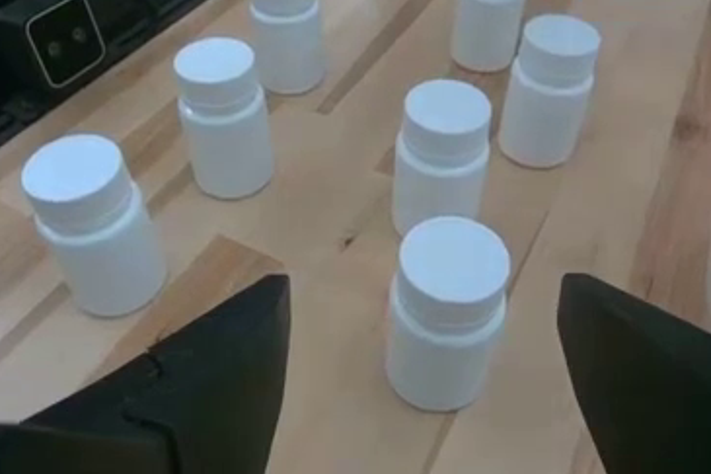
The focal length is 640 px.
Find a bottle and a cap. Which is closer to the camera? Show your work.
Bottle: at (94, 225), depth: about 23.1 cm
Cap: at (452, 254), depth: about 20.4 cm
Compare the depths: 20.4 < 23.1
Answer: cap
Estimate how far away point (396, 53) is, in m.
0.409
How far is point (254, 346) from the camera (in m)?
0.082
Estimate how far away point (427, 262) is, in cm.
20.2
